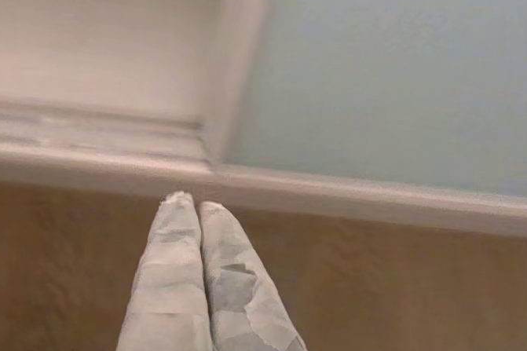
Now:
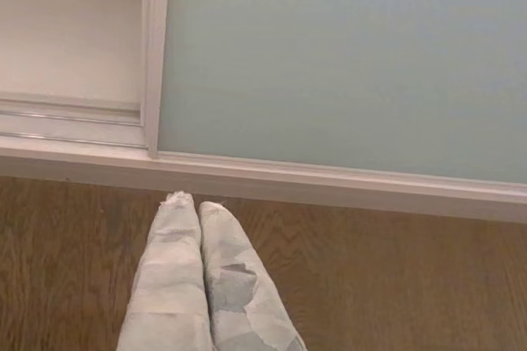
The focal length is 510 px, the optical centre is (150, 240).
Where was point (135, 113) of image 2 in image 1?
[197, 126]
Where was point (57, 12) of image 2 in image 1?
[114, 22]
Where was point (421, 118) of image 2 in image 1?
[496, 139]
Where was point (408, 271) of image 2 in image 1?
[468, 290]
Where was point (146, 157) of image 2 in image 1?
[207, 170]
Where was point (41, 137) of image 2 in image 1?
[101, 148]
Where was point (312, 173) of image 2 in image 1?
[375, 189]
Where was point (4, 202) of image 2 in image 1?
[61, 213]
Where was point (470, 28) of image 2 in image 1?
out of view
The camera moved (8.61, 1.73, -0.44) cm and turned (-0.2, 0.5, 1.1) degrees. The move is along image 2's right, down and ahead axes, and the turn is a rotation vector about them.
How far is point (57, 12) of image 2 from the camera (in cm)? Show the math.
Match in image 1: (114, 22)
Lens distortion: small
With the camera's turn undone = (114, 22) rotated by (0.2, -0.5, -1.1) degrees = (105, 21)
Disparity in x = 105 - 57 = 48 px
Pixels from centre = 105 - 150 = -45 px
Depth = (focal length × move right - pixels from centre × move ahead) / disparity = (510 × 8.61 - (-45) × (-0.44)) / 48 = (4391.1 - 19.8) / 48 = 4371.3 / 48 = 91.1 cm
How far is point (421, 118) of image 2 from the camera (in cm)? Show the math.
Match in image 1: (496, 139)
Lens distortion: small
With the camera's turn undone = (496, 139) rotated by (0.2, -0.5, -1.1) degrees = (488, 131)
Disparity in x = 488 - 421 = 67 px
Pixels from centre = 488 - 150 = 338 px
Depth = (focal length × move right - pixels from centre × move ahead) / disparity = (510 × 8.61 - 338 × (-0.44)) / 67 = (4391.1 - (-148.72)) / 67 = 4539.82 / 67 = 67.8 cm
